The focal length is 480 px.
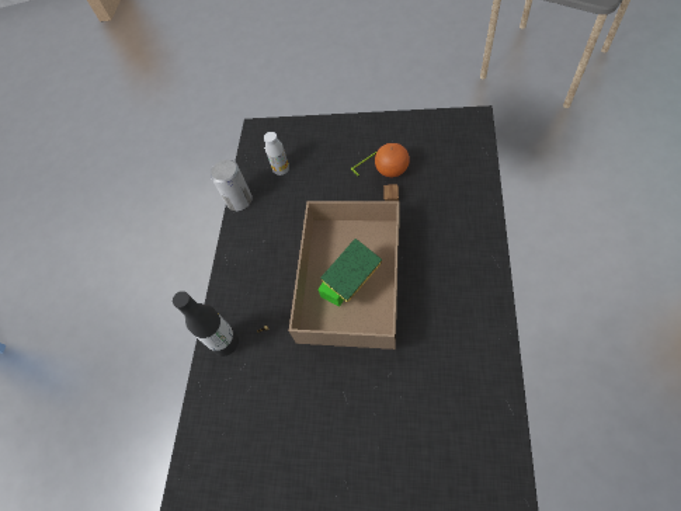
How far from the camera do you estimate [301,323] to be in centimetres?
98.7

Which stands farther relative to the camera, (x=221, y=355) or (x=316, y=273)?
(x=316, y=273)

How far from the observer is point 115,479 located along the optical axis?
154.4 cm

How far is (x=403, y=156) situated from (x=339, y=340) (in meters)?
0.45

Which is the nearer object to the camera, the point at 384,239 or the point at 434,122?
the point at 384,239

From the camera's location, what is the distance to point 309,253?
41.91 inches

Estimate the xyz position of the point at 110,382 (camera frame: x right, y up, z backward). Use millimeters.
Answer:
(-850, -469, -1707)

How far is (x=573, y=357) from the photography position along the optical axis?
5.180 ft

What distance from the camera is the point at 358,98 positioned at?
7.346 feet

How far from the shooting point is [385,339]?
0.89 metres

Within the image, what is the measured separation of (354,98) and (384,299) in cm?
150.1

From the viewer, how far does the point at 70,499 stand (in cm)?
152.9

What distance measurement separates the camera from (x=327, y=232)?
42.73 inches

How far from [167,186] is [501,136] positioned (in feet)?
4.85

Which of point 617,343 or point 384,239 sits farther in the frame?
point 617,343

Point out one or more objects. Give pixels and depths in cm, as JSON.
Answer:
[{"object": "bottle", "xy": [275, 153], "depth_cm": 111.5}, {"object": "can", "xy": [230, 184], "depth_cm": 105.4}, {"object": "sponge", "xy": [351, 270], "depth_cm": 95.0}]

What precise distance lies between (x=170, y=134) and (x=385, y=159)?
5.136 feet

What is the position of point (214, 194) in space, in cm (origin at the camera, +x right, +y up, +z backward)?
(-56.0, 27.1, -207.0)
